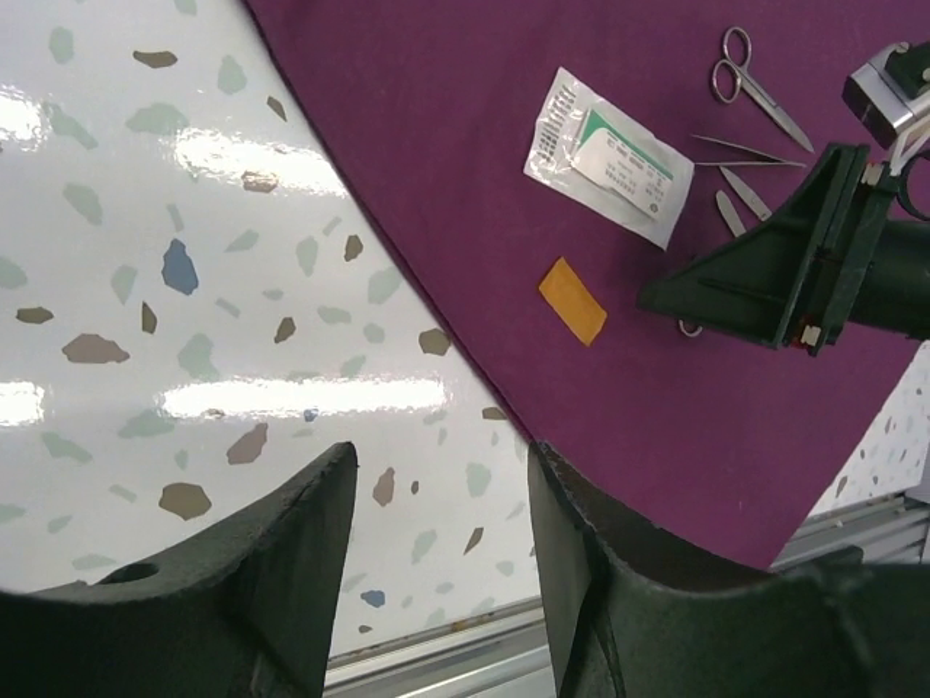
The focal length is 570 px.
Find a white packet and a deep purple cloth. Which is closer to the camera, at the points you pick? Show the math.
White packet: at (592, 153), depth ≈ 32.1 cm
Deep purple cloth: at (718, 435), depth ≈ 44.3 cm
Comparison: 32.1 < 44.3
Closer: white packet
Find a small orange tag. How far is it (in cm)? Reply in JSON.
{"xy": [563, 290], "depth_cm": 32.8}
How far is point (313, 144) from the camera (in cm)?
24.3
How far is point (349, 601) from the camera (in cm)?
29.7
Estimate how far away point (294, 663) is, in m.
0.090
